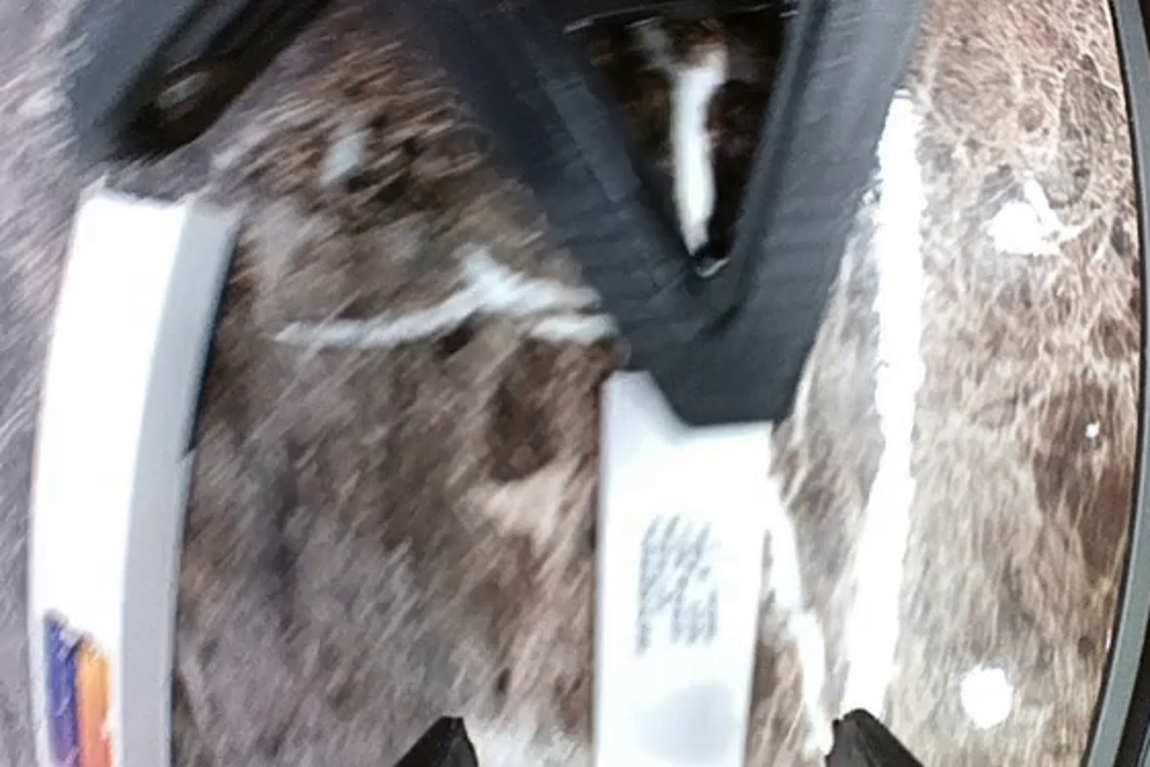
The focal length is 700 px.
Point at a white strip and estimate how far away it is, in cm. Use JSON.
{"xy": [677, 642], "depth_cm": 12.6}
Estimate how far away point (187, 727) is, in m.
0.13
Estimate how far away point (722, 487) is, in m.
0.13
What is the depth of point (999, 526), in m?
0.12
